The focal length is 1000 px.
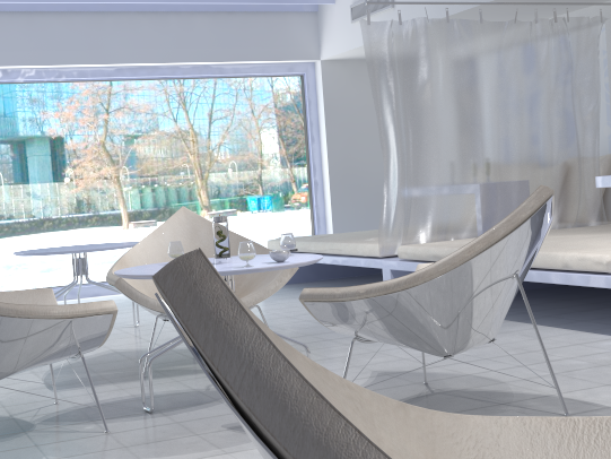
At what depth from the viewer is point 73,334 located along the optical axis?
3404 millimetres

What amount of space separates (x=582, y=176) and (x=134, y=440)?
15.4 ft

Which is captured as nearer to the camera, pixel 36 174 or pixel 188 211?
pixel 188 211

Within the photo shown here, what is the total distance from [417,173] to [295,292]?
1706 mm

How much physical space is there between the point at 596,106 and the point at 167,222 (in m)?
3.57

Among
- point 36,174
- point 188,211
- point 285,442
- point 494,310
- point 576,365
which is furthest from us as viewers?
point 36,174

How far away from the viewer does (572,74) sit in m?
7.10

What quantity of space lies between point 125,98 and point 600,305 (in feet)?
20.0

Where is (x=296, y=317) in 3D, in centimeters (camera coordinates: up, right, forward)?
(-55, -6, 634)

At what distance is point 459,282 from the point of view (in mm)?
3186

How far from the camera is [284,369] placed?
72cm

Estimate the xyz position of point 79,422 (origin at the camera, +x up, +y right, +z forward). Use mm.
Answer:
(-717, -841, 3697)

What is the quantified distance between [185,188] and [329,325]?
7.47 metres

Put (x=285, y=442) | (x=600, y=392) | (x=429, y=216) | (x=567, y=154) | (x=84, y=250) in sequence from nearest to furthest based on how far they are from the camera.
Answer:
(x=285, y=442) → (x=600, y=392) → (x=84, y=250) → (x=429, y=216) → (x=567, y=154)

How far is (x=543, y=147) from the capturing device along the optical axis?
709cm

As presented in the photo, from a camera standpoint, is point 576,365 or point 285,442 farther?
point 576,365

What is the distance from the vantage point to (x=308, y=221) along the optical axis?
11.4m

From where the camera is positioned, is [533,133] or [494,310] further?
[533,133]

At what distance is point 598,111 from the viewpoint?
23.8 ft

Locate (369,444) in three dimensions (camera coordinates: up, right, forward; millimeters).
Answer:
(-142, 42, 664)

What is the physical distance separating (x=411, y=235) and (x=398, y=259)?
20 centimetres

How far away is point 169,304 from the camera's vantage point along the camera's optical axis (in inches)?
31.7

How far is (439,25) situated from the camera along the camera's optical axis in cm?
673
